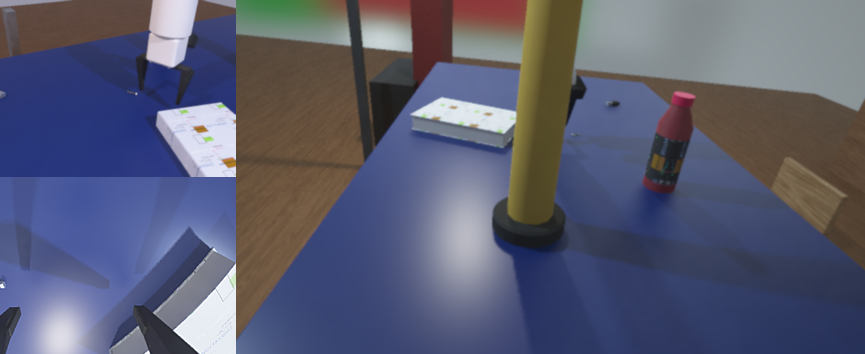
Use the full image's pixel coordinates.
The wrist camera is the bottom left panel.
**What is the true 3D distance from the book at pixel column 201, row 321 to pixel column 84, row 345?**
9.5 cm.

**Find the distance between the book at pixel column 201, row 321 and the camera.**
10.9 cm.

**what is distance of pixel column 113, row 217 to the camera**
10.0 cm.

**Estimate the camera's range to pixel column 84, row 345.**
13.3 cm.

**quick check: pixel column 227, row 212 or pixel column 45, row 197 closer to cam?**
Pixel column 45, row 197.

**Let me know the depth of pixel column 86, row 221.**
9.8 cm.

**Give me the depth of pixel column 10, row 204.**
8.4 cm.

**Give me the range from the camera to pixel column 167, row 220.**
10.8 cm.

